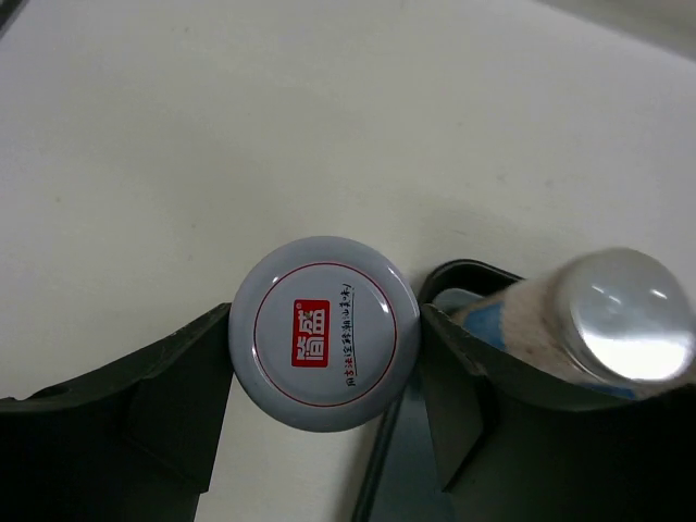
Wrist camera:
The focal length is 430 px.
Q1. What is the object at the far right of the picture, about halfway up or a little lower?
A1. It is a container with a shiny silver-coloured top and a brown and blue side.

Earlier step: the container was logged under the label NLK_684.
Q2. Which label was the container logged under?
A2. NLK_684

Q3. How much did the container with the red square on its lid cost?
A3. Can't tell from the photo.

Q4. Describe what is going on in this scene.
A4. Two dark gripper fingers are on either side of a round container with a grey lid, seen from above. Next to it, a container with a shiny metallic top sits by a dark tray, and the surface around them is pale and mostly bare.

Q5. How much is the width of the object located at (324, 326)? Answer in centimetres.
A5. 5.9 cm

